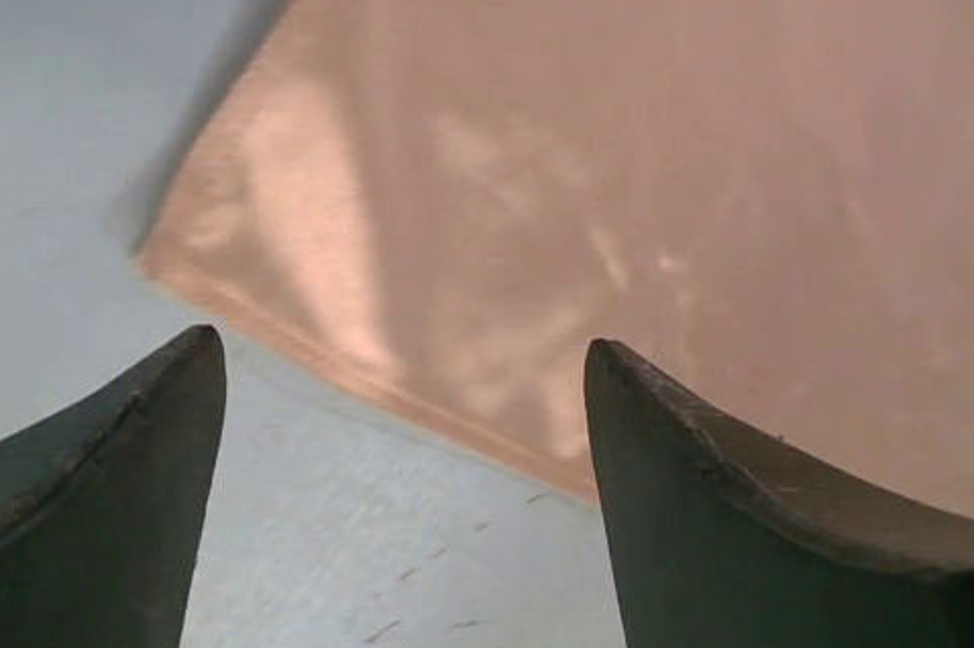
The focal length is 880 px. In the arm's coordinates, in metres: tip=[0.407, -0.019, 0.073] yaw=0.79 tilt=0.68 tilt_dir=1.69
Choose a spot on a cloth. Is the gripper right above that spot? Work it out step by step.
Cloth: at (714, 88)
Spot straight below the gripper: (282, 245)
Offset right in the image ≈ 0.126 m
Offset up in the image ≈ 0.025 m
Image right, in the arm's axes = (cos(yaw), sin(yaw)) = (cos(0.79), sin(0.79)) = (0.704, 0.710)
Image up, in the arm's axes = (-sin(yaw), cos(yaw)) = (-0.710, 0.704)
Move = offset right × image right + offset up × image up = 0.126 × (0.704, 0.710) + 0.025 × (-0.710, 0.704) = (0.071, 0.107) m
Target = tip + move = (0.407, -0.019) + (0.071, 0.107) = (0.478, 0.088) m
Length of the move = √(0.071² + 0.107²) = 0.128 m
Lined up (within 0.02 m)? 0.128 ≥ 0.02, so no
